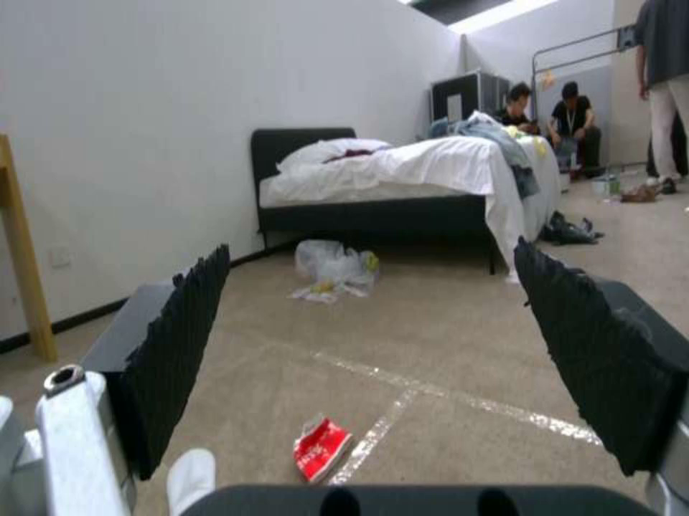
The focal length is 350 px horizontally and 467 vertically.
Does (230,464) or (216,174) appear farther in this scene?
(216,174)

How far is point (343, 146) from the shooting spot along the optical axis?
10.056 feet

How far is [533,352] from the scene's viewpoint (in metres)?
1.141

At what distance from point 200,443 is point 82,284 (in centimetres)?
162.5

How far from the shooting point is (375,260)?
6.956 ft

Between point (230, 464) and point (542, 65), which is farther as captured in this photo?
point (542, 65)

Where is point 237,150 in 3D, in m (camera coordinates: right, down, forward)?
(-0.897, -0.680, 2.901)

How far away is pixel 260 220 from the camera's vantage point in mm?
3073

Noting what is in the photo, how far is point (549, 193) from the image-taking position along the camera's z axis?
2516 millimetres

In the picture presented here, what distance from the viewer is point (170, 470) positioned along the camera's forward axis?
2.860 feet

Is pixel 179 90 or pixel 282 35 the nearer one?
pixel 179 90

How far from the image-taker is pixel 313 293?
193.8 centimetres

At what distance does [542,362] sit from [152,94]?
8.434 ft

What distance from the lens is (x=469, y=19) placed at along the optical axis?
6072 mm

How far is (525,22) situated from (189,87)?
5.259 meters

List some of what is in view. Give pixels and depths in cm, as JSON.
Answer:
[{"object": "red wrapper", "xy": [321, 448], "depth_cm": 84.3}]

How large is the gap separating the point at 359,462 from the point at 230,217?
2.330m

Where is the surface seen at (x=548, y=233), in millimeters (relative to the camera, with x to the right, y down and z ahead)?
(1337, -126, 2278)
